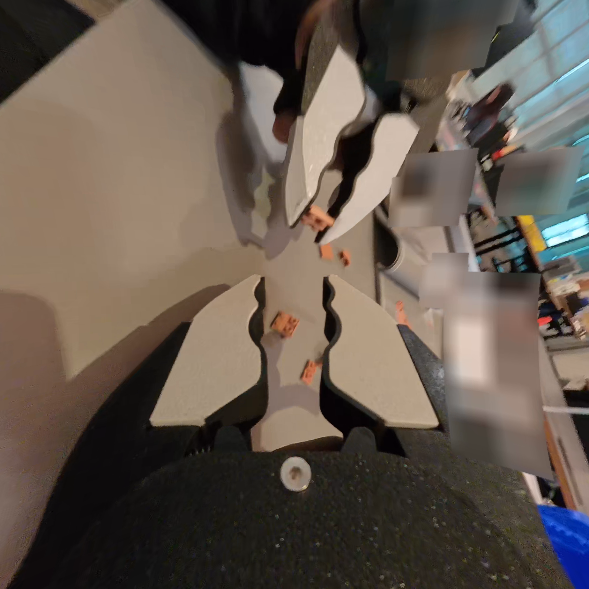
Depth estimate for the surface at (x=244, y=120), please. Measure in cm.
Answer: The surface at (x=244, y=120) sits about 23.5 cm away.
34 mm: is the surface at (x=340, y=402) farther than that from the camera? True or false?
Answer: True
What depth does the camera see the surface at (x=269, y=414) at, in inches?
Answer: Around 6.3 in.
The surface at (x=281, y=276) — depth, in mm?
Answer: Roughly 205 mm.
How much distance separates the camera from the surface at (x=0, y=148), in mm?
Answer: The camera is 117 mm from the surface at (x=0, y=148).
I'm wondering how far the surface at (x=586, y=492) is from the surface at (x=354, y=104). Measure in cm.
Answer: Around 214.8 cm.
